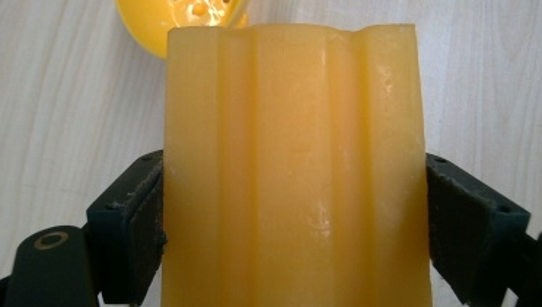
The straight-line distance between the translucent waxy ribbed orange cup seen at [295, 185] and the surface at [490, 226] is 41 mm.
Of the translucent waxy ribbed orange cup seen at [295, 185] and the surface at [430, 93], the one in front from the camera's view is the translucent waxy ribbed orange cup seen at [295, 185].
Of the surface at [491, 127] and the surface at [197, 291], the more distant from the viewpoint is the surface at [491, 127].
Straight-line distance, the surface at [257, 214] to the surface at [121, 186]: 33 mm.
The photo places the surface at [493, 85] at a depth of 199 mm.
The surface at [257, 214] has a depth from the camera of 77 mm.
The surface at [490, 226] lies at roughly 66 mm from the camera.
